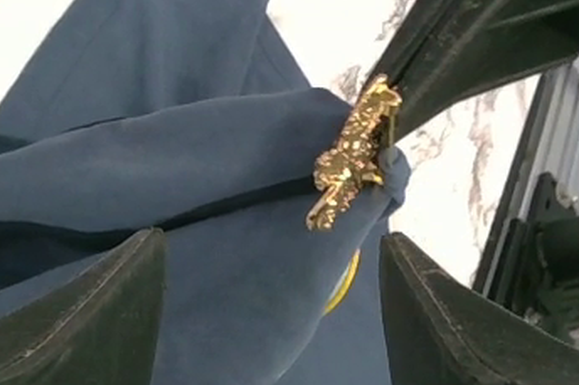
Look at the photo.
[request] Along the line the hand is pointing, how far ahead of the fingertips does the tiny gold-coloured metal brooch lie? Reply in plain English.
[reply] Around 1.5 cm forward.
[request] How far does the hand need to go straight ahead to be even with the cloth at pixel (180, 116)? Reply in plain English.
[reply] I'd say 5.1 cm.
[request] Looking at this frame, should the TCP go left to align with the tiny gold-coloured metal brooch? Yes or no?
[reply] no
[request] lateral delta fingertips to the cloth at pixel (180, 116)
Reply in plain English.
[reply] My estimate is 2.8 cm left.
